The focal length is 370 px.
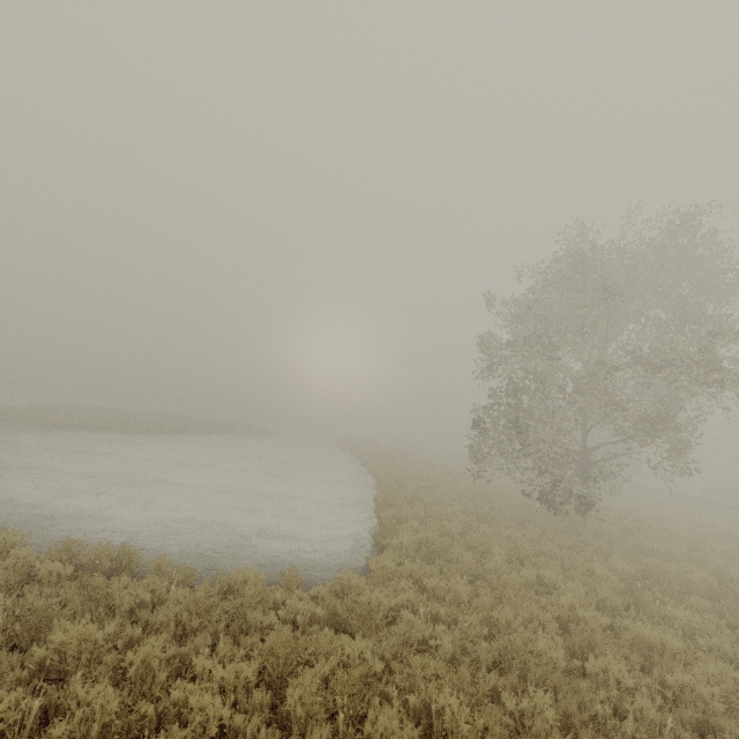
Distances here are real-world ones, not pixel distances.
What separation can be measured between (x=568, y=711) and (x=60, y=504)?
1343 cm

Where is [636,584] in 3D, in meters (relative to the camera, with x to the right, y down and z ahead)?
(6.96, 5.61, 9.62)

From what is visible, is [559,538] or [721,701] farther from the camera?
[559,538]

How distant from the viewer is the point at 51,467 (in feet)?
50.6

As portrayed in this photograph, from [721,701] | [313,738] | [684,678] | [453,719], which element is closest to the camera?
[313,738]

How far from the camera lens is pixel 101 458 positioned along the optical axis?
18.5 meters

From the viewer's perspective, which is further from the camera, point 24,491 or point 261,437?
point 261,437

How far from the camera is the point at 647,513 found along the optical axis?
21.5 metres

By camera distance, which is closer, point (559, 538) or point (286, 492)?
point (559, 538)

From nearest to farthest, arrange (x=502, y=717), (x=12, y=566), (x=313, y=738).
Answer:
(x=313, y=738)
(x=502, y=717)
(x=12, y=566)

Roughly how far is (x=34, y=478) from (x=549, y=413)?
19.7 metres

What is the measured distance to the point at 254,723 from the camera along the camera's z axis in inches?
159

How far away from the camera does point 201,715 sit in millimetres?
4129

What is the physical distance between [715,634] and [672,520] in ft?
54.0

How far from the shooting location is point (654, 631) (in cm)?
660

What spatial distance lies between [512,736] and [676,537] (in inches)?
678

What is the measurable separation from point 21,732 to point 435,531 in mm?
9069

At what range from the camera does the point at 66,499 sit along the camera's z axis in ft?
38.1

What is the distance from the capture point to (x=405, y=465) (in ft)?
92.6

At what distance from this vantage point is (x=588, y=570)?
35.9 feet

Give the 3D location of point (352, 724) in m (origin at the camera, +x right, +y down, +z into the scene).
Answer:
(-0.20, 4.20, 4.37)
